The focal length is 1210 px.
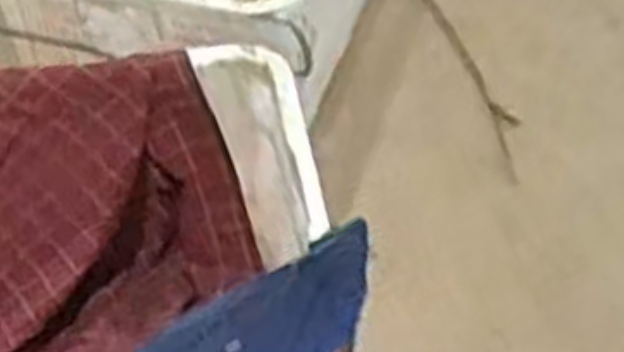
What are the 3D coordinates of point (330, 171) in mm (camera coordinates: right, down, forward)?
(25, -6, 1688)

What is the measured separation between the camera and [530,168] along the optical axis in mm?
1683

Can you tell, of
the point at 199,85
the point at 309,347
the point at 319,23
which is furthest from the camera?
the point at 319,23

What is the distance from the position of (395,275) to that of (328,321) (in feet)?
2.205

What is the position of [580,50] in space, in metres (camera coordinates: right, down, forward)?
(0.393, -0.183, 1.796)

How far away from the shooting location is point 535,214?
5.357 feet

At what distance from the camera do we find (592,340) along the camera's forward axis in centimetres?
150.4

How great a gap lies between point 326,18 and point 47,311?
58.7cm

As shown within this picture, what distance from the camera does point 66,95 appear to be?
1.366 m

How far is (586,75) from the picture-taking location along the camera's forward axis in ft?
5.817

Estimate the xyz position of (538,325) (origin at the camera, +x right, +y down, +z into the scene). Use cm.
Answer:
(28.4, 18.7, 151.8)

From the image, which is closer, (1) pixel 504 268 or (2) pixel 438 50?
(1) pixel 504 268

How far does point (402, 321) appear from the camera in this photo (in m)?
1.527

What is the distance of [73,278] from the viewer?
1.462 m

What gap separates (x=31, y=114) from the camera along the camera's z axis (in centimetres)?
137.0

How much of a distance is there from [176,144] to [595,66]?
0.683 meters

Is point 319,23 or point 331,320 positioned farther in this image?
point 319,23

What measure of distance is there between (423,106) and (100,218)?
1.795 feet

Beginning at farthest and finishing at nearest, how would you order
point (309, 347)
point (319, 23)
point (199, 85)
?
point (319, 23), point (199, 85), point (309, 347)

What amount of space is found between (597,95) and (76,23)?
0.738 m

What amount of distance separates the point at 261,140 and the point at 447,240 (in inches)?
13.03

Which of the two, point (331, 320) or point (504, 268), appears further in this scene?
point (504, 268)

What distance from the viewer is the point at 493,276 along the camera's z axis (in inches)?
61.76
